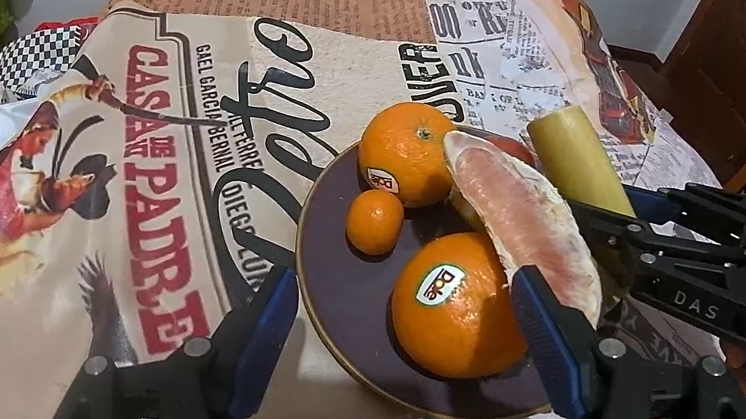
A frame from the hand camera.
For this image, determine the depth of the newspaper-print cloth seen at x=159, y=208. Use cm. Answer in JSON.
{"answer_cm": 19.1}
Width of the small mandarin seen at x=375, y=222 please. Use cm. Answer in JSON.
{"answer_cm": 2.8}
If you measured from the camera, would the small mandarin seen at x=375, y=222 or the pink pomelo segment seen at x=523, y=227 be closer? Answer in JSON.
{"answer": "pink pomelo segment"}
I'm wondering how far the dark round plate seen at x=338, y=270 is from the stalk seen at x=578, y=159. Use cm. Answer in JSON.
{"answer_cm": 13.8}
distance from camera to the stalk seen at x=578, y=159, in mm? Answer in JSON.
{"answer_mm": 186}
